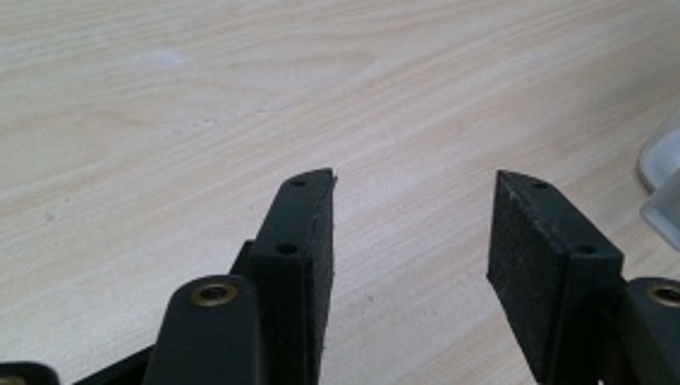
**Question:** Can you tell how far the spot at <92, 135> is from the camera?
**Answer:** 8 inches

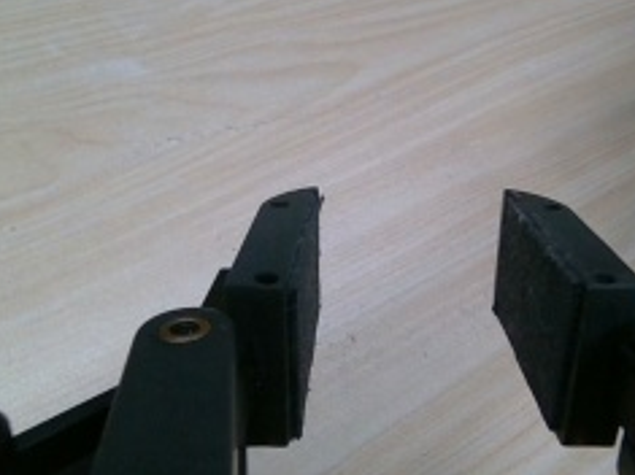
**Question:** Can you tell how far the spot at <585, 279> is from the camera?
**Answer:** 3 inches

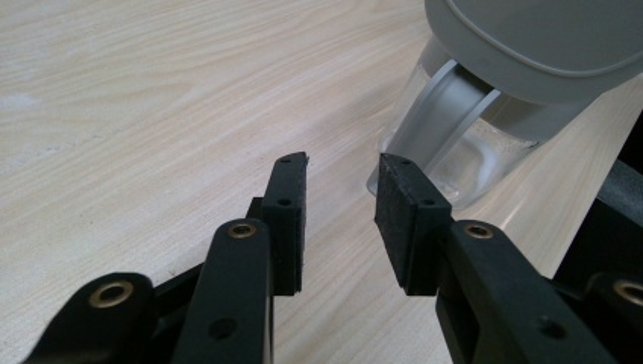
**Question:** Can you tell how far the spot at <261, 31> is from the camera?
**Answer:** 11 inches

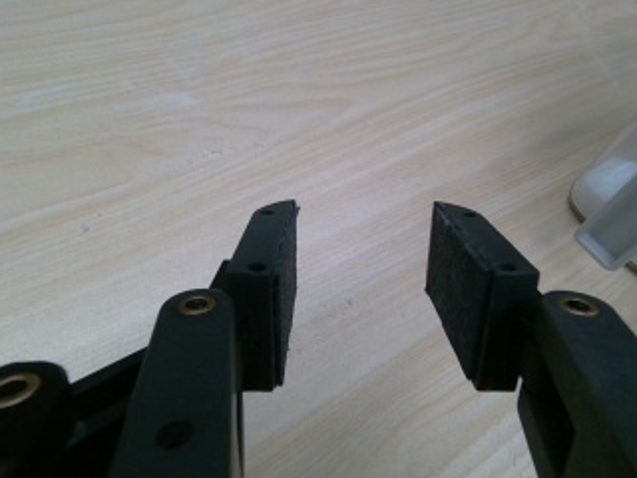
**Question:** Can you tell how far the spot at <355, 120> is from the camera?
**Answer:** 9 inches

